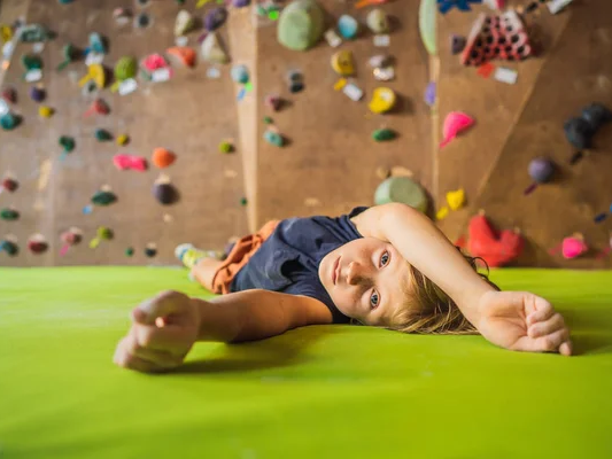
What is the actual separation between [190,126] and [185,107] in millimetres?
117

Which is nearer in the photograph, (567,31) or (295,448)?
(295,448)

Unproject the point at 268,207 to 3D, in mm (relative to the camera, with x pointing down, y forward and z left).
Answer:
(-119, 2716, 200)

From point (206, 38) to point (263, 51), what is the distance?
38 centimetres

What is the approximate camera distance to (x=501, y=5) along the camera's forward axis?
2.31 meters

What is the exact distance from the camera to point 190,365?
2.04 feet

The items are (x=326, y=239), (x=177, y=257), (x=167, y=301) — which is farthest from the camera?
(x=177, y=257)

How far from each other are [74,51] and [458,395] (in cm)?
324

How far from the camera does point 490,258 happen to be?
230 cm

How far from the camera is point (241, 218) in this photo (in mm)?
2829

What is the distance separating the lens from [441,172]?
7.91 ft

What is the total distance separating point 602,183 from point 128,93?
8.35 ft

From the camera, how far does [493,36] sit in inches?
90.8

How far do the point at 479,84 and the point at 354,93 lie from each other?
61 cm

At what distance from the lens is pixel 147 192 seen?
2.96m

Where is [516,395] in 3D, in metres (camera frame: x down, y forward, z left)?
(0.17, 0.51, -0.21)

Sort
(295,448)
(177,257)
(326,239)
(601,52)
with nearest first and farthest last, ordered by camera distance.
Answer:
(295,448) < (326,239) < (601,52) < (177,257)

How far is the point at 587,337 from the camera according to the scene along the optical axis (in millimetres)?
797

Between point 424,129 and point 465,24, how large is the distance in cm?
51

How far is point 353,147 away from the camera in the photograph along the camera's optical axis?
2623 millimetres

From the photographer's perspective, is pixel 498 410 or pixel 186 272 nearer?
pixel 498 410

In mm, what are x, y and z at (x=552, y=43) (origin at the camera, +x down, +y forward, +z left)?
(-843, 2280, -1115)

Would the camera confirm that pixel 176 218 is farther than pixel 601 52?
Yes
